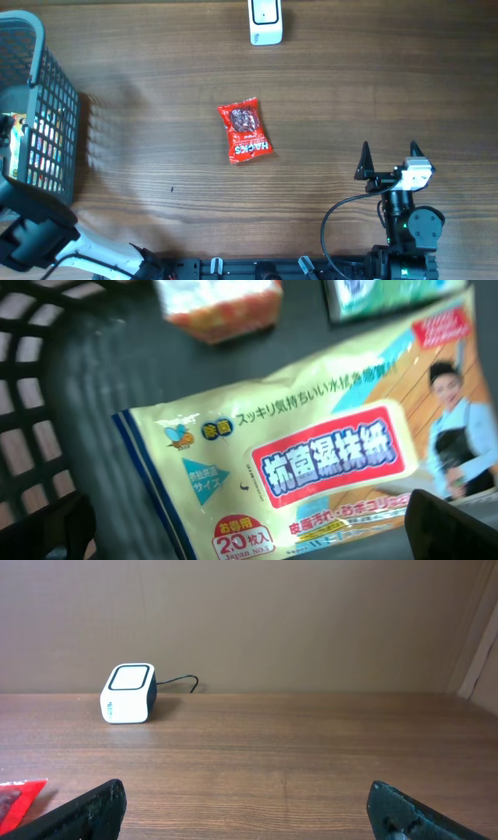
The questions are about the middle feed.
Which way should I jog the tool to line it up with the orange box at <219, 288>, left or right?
Left, no doubt.
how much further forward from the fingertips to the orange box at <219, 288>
Roughly 7.6cm.
